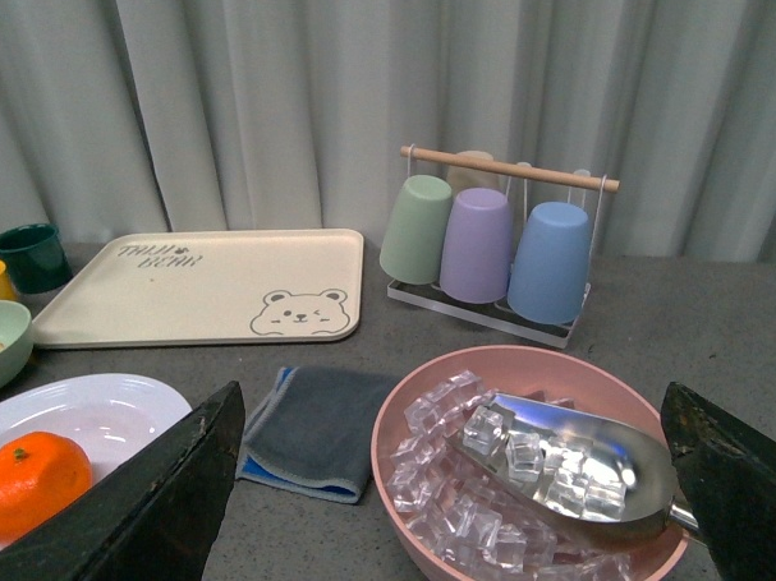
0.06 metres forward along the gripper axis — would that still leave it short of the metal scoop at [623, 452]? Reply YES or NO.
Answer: YES
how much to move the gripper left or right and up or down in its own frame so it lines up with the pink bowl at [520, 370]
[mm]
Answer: Right 88 millimetres, then down 199 millimetres
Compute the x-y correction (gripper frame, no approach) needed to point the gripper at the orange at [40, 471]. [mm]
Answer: Left 263 millimetres, then down 226 millimetres
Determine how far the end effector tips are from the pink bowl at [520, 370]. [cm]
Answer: About 32.6 centimetres
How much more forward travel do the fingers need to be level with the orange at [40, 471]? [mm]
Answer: About 164 millimetres
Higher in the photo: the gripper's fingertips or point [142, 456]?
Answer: The gripper's fingertips
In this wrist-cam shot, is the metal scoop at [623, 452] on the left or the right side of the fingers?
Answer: Right
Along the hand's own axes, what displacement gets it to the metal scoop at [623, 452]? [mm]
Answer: Right 132 millimetres, then down 185 millimetres, then forward 148 millimetres
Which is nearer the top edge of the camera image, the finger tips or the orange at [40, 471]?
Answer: The finger tips
